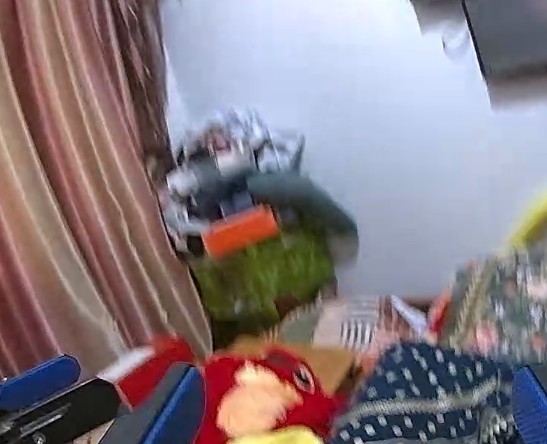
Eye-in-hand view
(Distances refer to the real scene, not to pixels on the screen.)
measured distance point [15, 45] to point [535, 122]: 6.5 feet.
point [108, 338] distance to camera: 5.6 feet.
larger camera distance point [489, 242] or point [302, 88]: Point [302, 88].
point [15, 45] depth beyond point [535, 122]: 1.1 feet.
